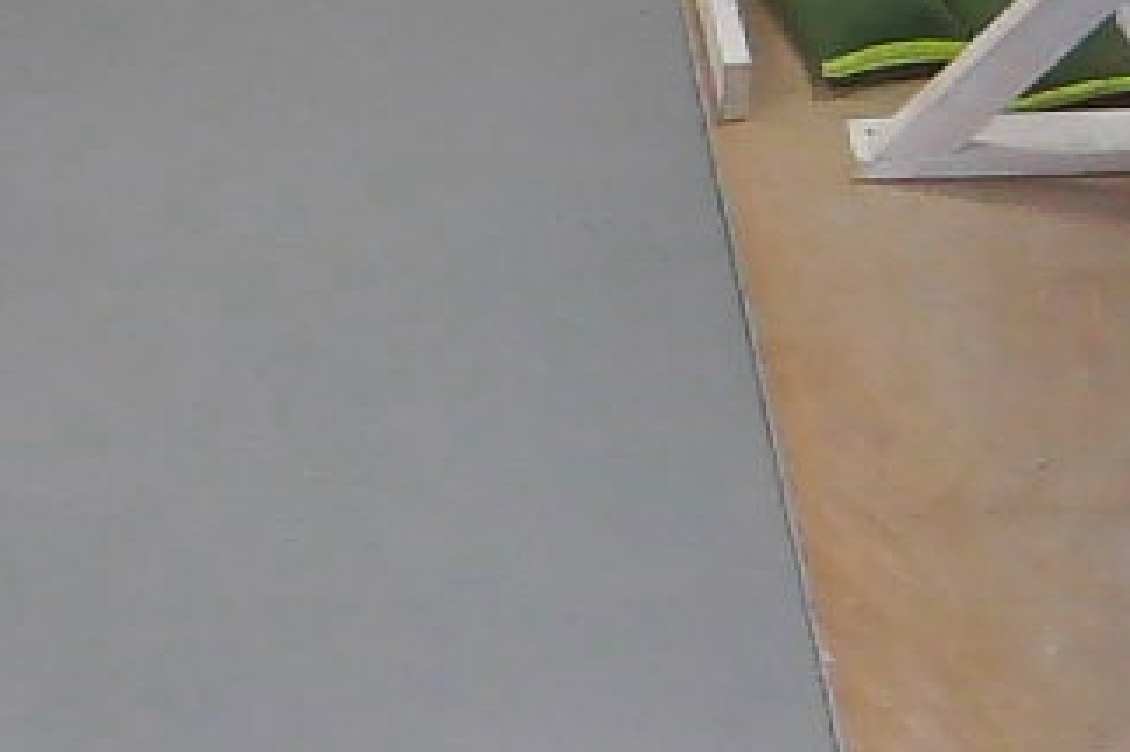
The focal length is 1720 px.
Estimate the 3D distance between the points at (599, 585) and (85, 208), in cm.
83.5
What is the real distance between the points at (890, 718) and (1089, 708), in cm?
18.5
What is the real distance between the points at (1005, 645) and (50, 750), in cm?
86.6
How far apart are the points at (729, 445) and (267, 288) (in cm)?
54.7
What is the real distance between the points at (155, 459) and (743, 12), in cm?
99.1
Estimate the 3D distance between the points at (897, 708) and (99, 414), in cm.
86.1
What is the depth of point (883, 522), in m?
1.665
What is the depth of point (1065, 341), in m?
1.842
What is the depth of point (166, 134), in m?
2.100
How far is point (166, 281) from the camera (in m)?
1.924
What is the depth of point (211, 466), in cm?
174.6
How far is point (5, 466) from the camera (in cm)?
175.0
